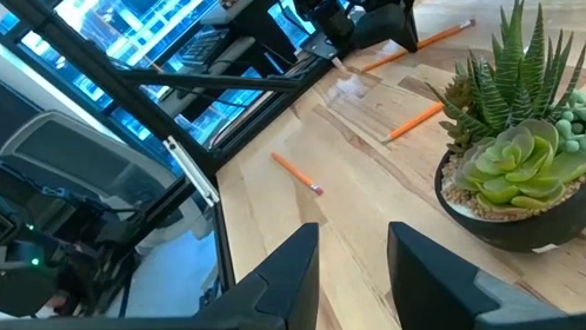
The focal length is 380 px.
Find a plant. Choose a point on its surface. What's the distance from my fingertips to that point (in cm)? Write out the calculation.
Where the fingertips would meet: at (358, 238), depth ≈ 10.9 cm
Plant: at (511, 171), depth ≈ 21.8 cm
Forward = object depth - fingertip depth = 21.8 - 10.9 = 10.9 cm
Right of the fingertips ≈ 9.9 cm
Down from the fingertips ≈ -1.9 cm
Total distance = sqrt(forward^2 + right^2 + down^2) = sqrt(10.9^2 + 9.9^2 + (-1.9)^2) = 14.8 cm
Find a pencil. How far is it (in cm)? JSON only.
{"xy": [279, 158], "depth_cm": 59.1}
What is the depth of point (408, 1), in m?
0.470
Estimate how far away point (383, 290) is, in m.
0.313
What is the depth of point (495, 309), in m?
0.061
